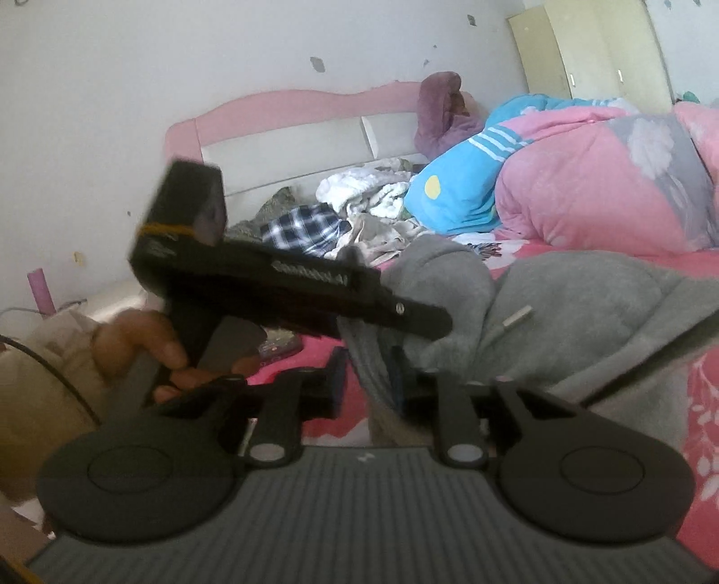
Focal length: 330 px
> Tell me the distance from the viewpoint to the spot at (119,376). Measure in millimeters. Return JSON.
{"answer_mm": 148}
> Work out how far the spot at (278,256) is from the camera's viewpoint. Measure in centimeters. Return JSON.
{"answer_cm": 13.7}
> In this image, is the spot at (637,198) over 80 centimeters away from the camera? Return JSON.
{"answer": false}
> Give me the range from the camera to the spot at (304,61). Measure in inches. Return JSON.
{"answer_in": 46.1}
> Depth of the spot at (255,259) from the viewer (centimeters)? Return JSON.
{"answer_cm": 13.5}
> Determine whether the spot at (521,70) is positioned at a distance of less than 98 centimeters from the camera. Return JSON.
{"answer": false}
